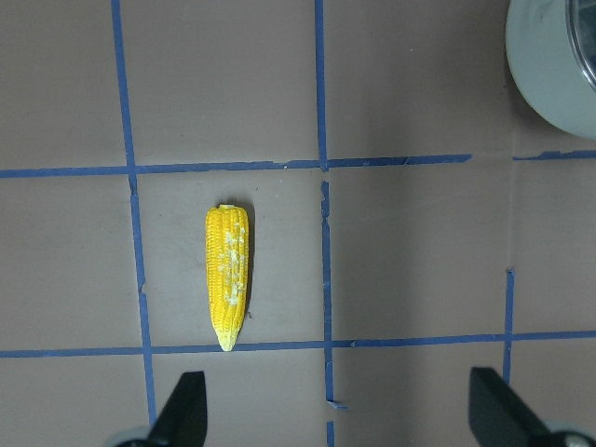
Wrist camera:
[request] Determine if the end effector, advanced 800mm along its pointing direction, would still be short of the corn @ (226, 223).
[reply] No
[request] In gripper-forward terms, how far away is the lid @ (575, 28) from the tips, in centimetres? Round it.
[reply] 25cm
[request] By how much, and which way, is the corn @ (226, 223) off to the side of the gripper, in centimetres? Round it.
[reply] 10cm to the left
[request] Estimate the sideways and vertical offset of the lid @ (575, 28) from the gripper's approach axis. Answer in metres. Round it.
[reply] 0.23m to the right and 0.21m up
